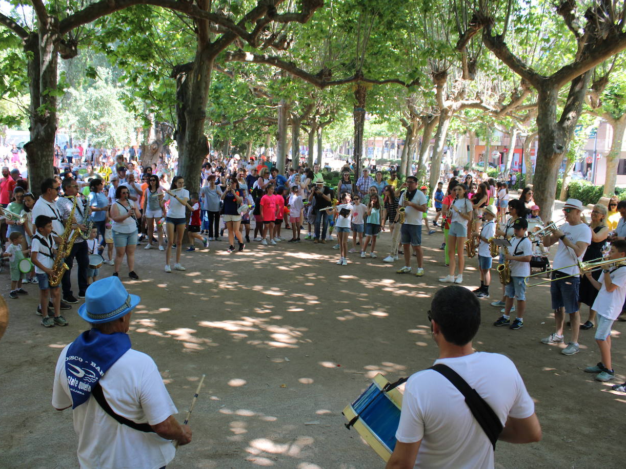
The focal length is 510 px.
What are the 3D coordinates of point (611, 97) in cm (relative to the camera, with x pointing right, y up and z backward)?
(1159, 534, -1971)

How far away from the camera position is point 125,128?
42321 mm

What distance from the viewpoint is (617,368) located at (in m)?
6.24

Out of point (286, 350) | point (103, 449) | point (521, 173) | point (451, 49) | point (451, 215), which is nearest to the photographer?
point (103, 449)

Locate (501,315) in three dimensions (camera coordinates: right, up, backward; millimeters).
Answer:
(3055, -1311, -8258)

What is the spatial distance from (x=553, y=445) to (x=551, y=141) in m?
7.80

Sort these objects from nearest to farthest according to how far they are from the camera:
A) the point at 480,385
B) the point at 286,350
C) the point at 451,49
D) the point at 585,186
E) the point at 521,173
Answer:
1. the point at 480,385
2. the point at 286,350
3. the point at 451,49
4. the point at 585,186
5. the point at 521,173

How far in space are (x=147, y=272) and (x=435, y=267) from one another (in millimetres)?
6292

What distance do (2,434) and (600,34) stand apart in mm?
11483

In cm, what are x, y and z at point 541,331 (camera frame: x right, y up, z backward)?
(340, -144, -756)

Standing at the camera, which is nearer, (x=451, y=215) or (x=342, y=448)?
(x=342, y=448)

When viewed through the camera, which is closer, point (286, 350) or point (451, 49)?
point (286, 350)

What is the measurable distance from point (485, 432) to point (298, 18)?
34.1ft

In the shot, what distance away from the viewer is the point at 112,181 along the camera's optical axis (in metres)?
12.1

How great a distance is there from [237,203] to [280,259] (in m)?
1.72

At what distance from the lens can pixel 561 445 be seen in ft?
14.6

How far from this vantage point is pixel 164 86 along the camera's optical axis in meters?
13.1

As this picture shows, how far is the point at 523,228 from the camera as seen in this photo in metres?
7.39

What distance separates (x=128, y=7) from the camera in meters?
11.2

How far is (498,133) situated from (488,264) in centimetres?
7383

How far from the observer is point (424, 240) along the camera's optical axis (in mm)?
15203

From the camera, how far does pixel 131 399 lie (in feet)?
7.80

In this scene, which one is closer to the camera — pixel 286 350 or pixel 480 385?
pixel 480 385
